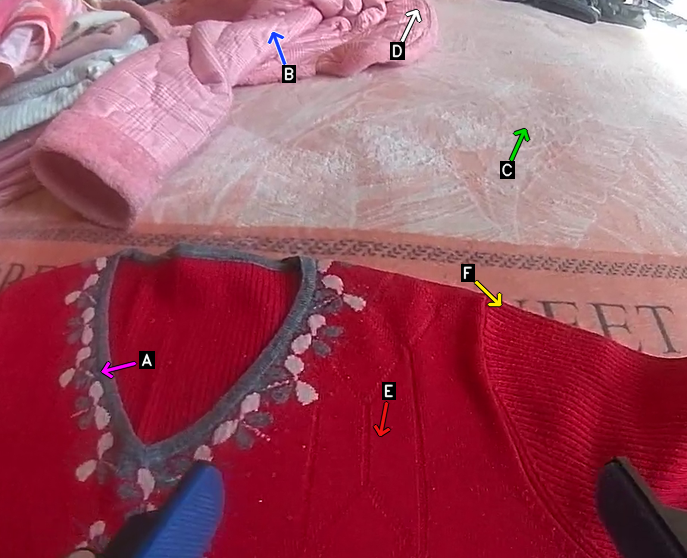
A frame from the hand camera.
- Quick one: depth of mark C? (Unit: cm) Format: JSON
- {"answer_cm": 42.1}
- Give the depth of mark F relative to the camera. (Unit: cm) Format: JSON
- {"answer_cm": 26.0}
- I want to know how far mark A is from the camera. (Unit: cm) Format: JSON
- {"answer_cm": 24.9}
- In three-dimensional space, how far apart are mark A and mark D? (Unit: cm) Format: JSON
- {"answer_cm": 68.8}
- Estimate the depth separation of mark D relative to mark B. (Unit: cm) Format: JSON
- {"answer_cm": 15.2}
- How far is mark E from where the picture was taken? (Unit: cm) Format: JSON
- {"answer_cm": 21.2}
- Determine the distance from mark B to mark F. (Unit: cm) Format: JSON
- {"answer_cm": 44.2}
